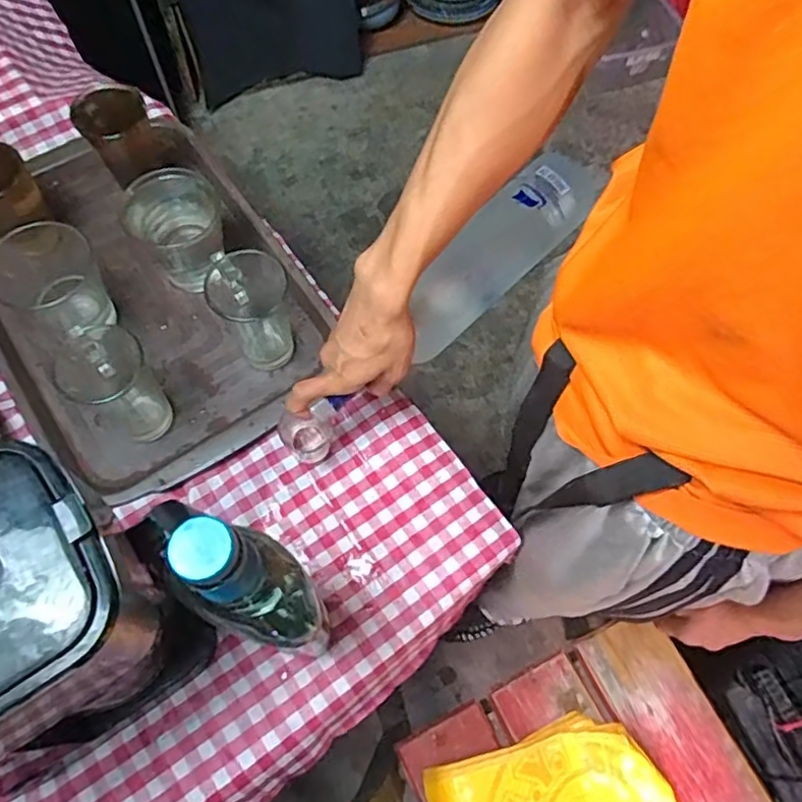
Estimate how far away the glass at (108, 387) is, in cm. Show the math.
Opposite edges: (88, 330), (149, 442)
Physical size ≈ 11.9 cm
Size in the image = √((149 - 88)² + (442 - 330)²) = 128 px
Focal length ≈ 630 px
Depth = focal length × physical size / size in the image = 630 × 11.9 / 128 = 58.6 cm
